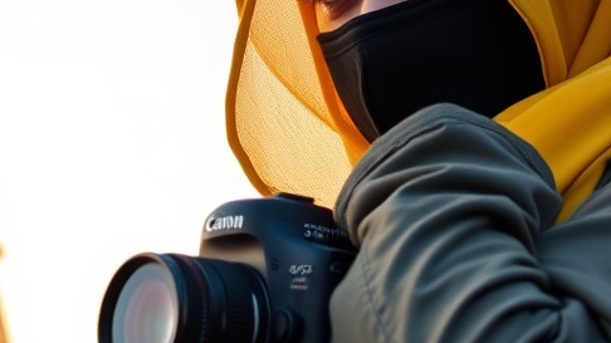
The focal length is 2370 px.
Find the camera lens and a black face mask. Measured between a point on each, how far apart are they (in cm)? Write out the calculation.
Camera lens: pixel (182, 326), depth ~ 127.4 cm
Black face mask: pixel (433, 55), depth ~ 156.8 cm
Difference in the image plane ~ 22.9 cm
Depth difference = 156.8 - 127.4 = 29.4 cm
Straight-line distance = sqrt(difference in the image plane**2 + depth difference**2) = sqrt(22.9**2 + 29.4**2) = 37.3 cm
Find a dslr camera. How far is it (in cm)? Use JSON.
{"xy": [225, 334], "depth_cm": 128.6}
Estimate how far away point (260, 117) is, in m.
1.98
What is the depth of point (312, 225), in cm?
134.8
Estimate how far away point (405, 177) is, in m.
1.27
